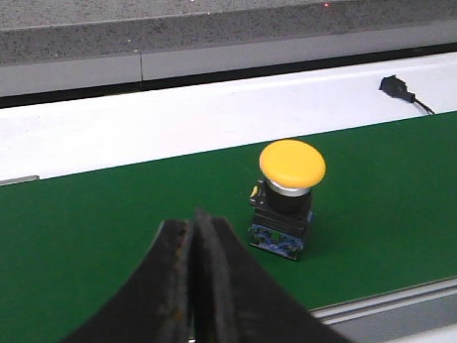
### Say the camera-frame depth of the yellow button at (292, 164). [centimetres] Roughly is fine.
28 centimeters

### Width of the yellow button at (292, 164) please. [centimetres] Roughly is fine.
4 centimeters

